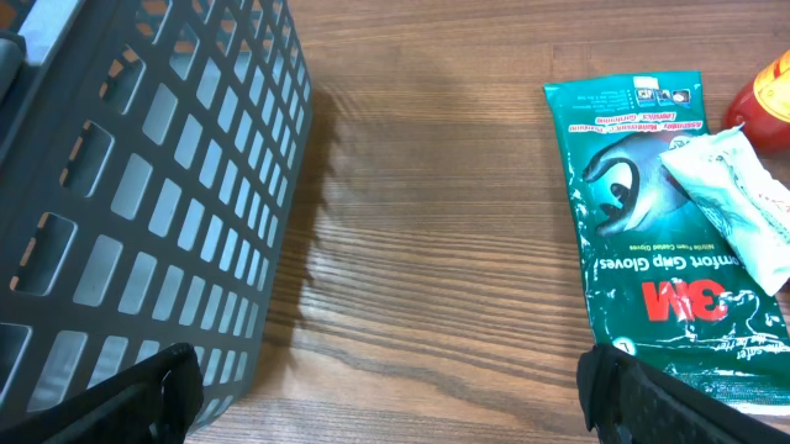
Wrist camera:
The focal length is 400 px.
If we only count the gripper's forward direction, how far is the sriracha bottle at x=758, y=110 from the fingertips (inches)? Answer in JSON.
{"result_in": 10.2}

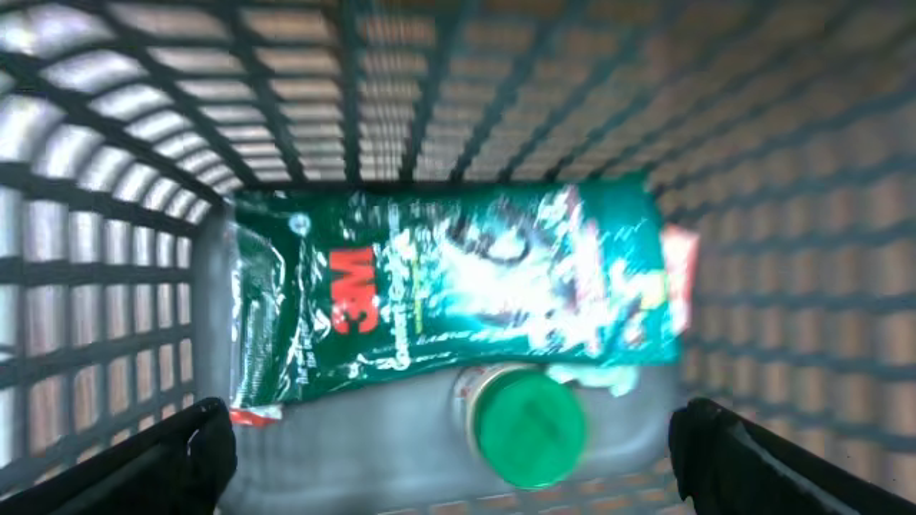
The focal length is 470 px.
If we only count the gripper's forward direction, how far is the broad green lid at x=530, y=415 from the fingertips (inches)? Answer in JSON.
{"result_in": 5.1}

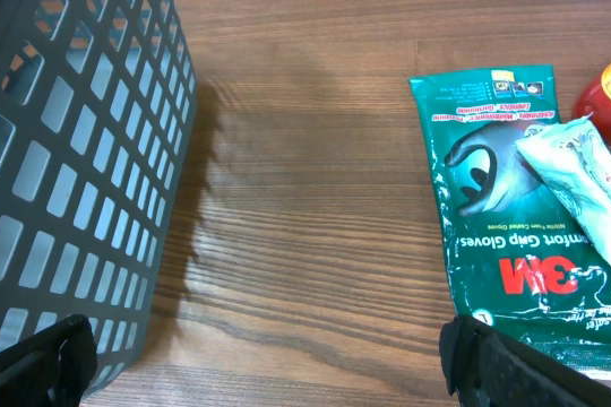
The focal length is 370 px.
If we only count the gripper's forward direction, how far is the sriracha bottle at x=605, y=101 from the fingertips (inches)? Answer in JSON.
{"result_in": 10.2}

